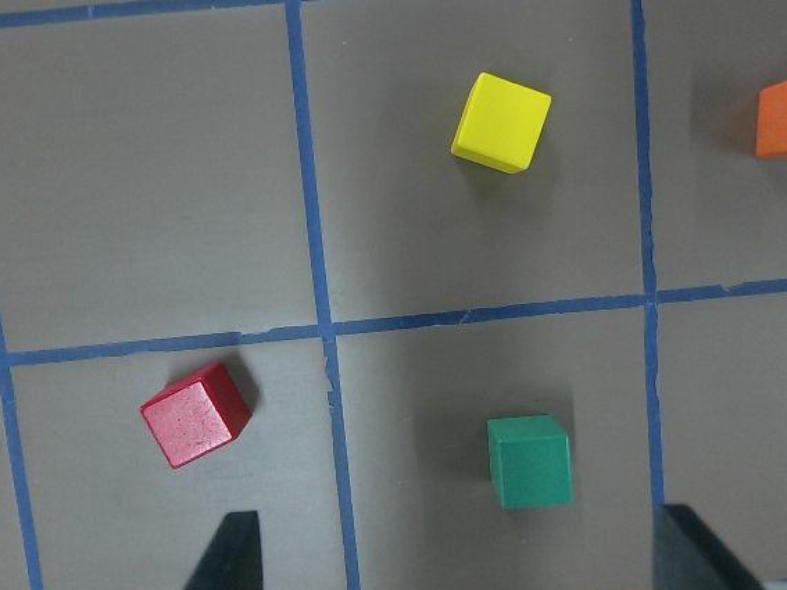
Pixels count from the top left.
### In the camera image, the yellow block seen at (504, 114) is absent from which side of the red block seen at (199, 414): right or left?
left

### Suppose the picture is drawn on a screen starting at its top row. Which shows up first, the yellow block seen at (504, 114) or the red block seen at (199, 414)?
the yellow block

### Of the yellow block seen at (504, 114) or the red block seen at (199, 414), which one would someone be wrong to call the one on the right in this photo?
the red block

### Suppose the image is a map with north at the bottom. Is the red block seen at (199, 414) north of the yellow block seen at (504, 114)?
yes

